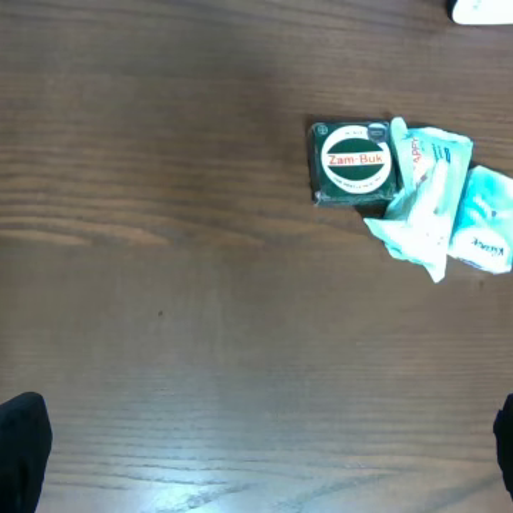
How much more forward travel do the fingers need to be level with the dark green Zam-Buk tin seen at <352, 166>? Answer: 0.285 m
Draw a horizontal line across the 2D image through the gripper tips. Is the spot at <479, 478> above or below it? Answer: Below
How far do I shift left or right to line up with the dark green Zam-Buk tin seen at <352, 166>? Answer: Right 0.066 m
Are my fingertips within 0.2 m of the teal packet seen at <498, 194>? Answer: Nope
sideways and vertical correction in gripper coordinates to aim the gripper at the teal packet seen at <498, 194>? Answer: Right 0.182 m, down 0.043 m
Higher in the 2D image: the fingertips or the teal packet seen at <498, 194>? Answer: The teal packet seen at <498, 194>
